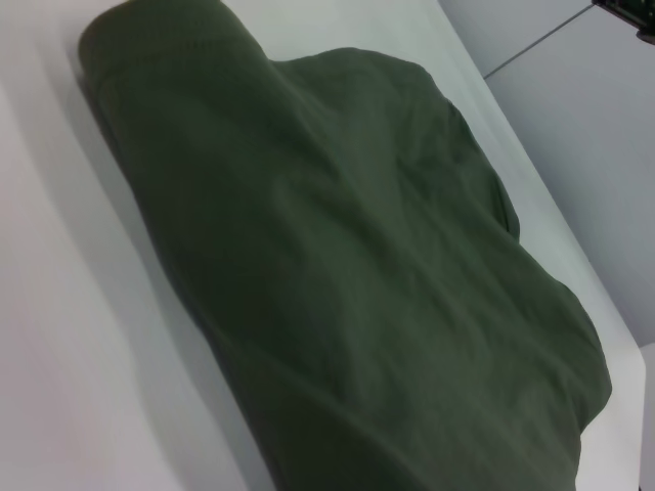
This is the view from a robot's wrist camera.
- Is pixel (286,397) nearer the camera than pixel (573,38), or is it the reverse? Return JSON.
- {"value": "pixel (286,397)"}
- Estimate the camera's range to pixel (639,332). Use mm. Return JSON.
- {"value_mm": 790}
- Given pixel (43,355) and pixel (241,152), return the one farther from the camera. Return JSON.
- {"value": "pixel (241,152)"}
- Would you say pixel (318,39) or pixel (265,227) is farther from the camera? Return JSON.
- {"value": "pixel (318,39)"}
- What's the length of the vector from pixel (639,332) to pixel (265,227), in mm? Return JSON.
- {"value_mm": 727}
